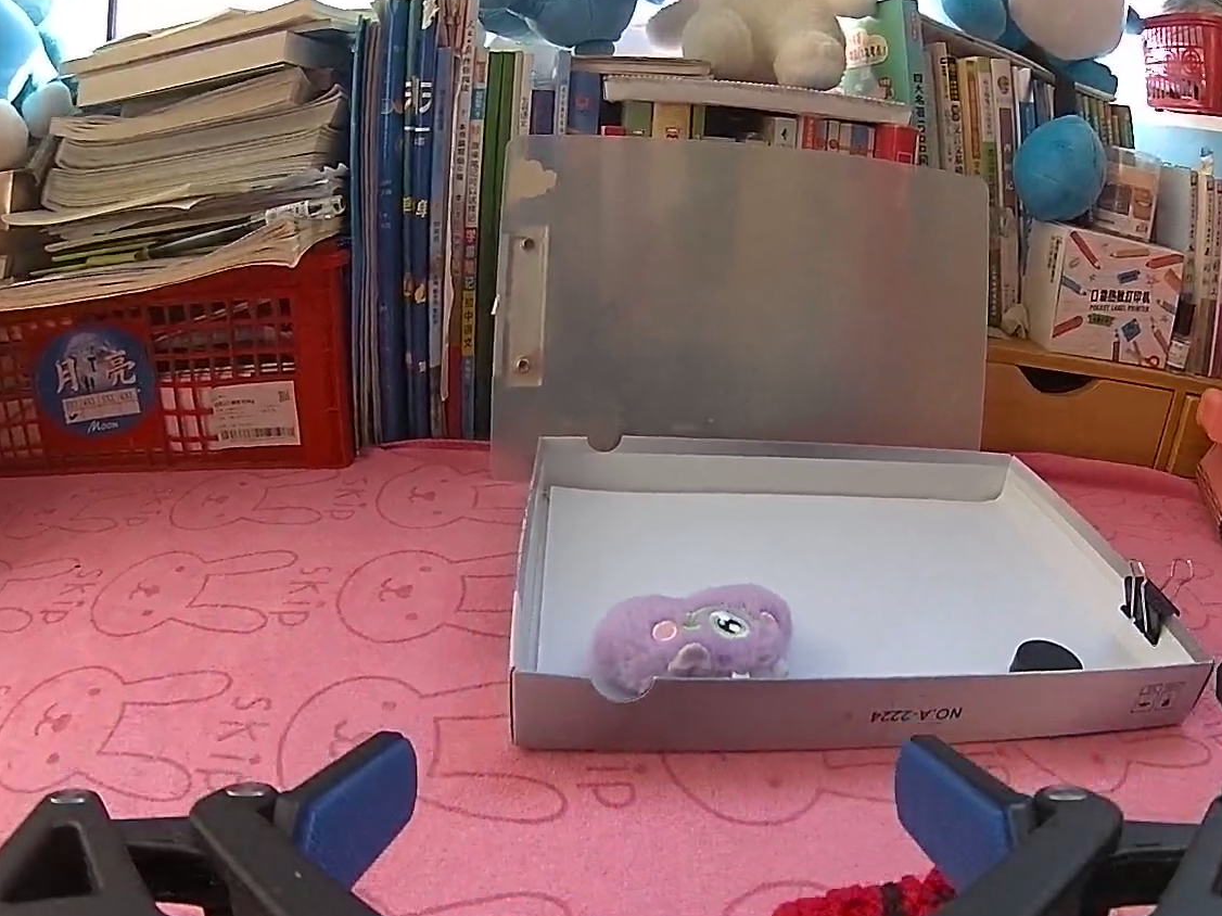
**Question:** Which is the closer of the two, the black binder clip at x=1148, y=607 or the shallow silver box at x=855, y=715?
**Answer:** shallow silver box

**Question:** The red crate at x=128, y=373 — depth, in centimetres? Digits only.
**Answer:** 45.0

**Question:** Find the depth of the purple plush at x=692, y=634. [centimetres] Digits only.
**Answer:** 29.1

